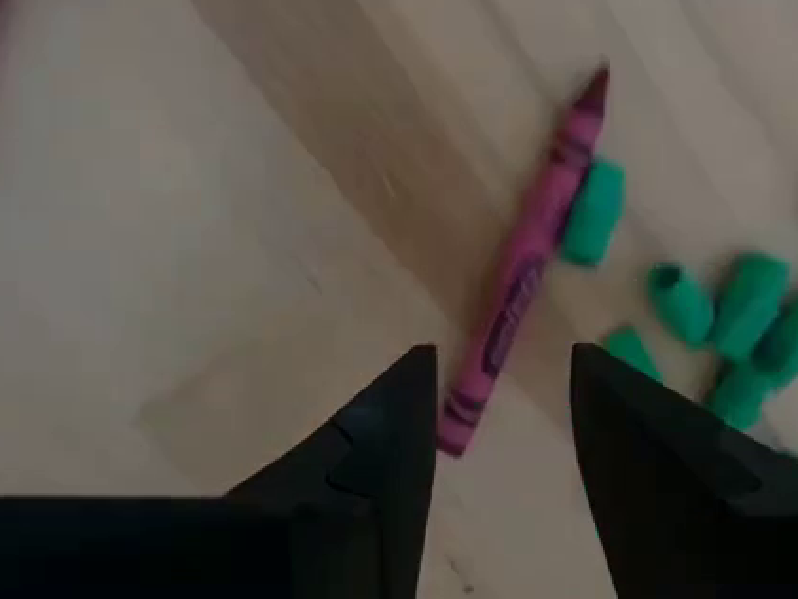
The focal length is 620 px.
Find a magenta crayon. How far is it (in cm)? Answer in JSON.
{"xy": [550, 199], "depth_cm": 13.3}
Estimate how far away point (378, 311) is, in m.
0.135
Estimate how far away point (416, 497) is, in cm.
7.8
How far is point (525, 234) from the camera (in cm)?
13.5
